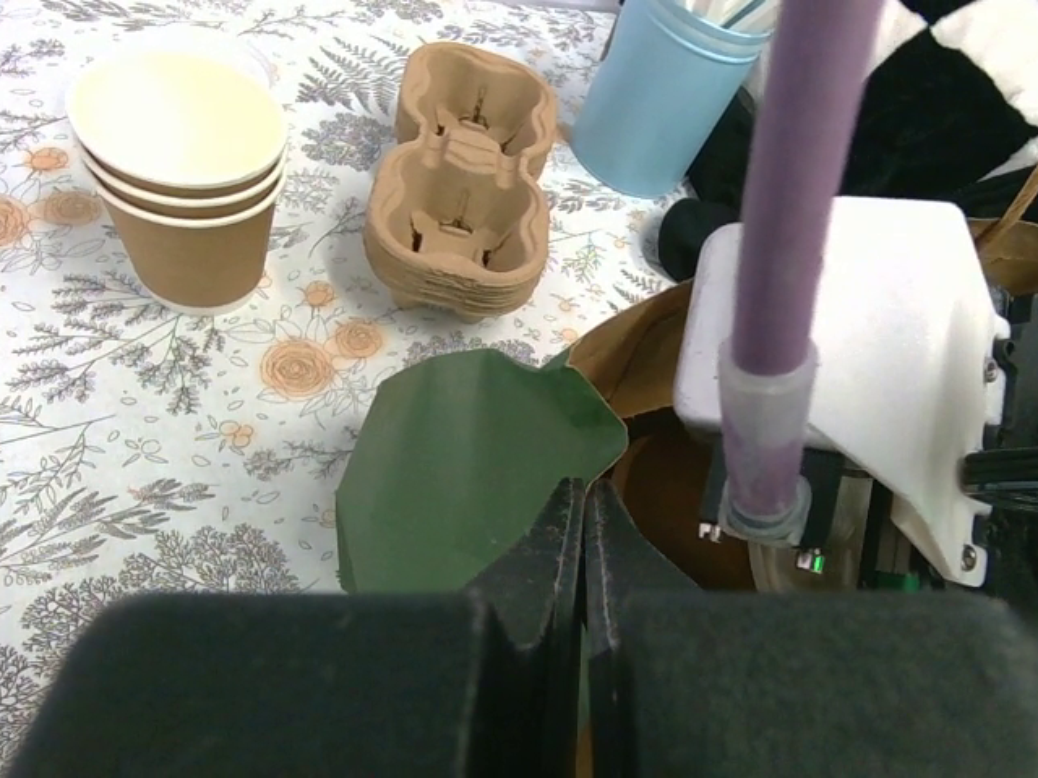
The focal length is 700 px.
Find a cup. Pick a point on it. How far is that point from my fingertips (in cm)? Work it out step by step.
Where the fingertips would meet: at (588, 484), depth ≈ 14.9 cm
Cup: at (678, 64), depth ≈ 49.6 cm
Ahead = object depth - fingertip depth = 49.6 - 14.9 = 34.7 cm
Right of the fingertips ≈ 5.9 cm
Down from the fingertips ≈ -25.7 cm
Straight-line distance = √(ahead² + right² + down²) = √(34.7² + 5.9² + (-25.7)²) = 43.6 cm
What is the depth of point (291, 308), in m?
0.421
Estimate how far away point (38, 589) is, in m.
0.305
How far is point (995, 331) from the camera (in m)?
0.151
